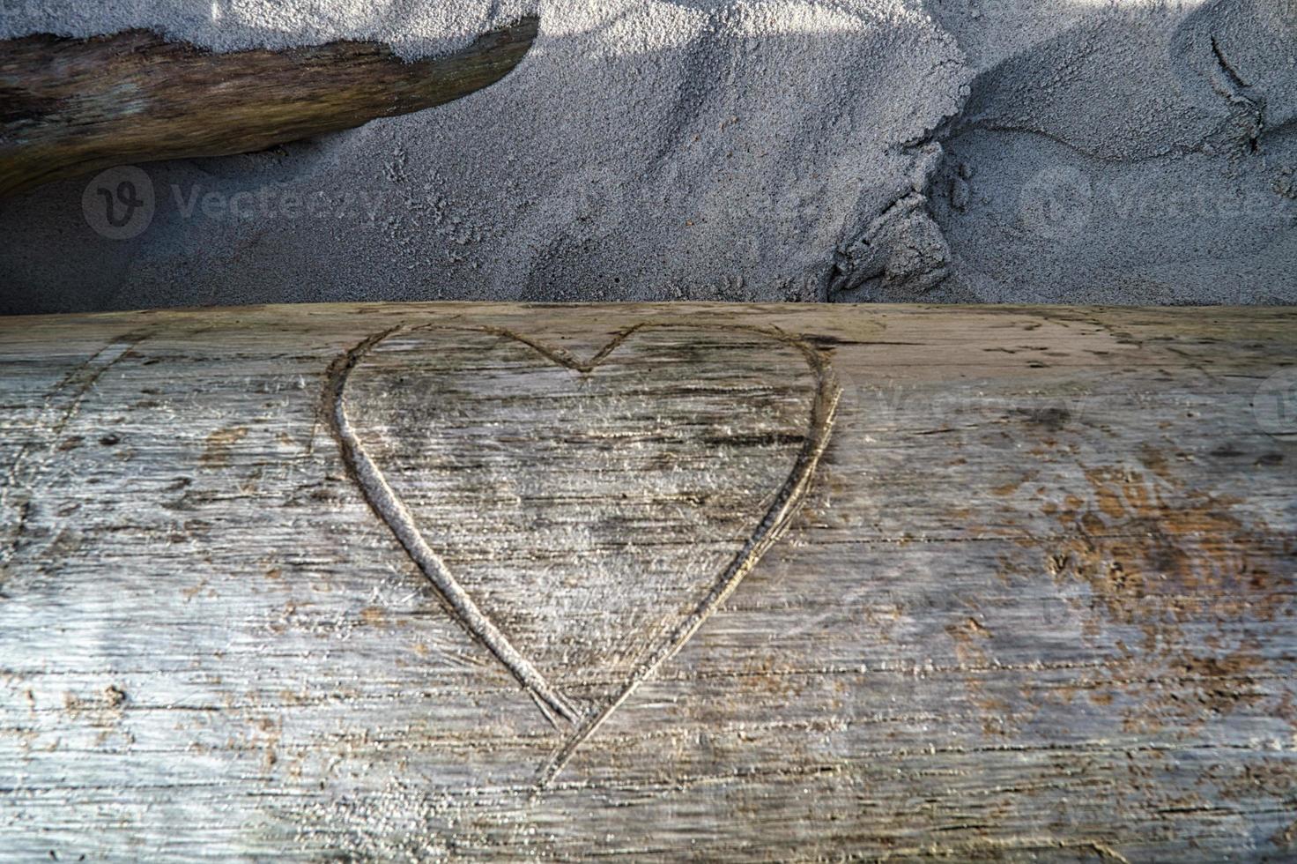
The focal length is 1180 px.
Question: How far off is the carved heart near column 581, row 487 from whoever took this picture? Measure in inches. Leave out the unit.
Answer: 19.7

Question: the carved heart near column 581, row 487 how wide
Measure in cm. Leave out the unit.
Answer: 19.0

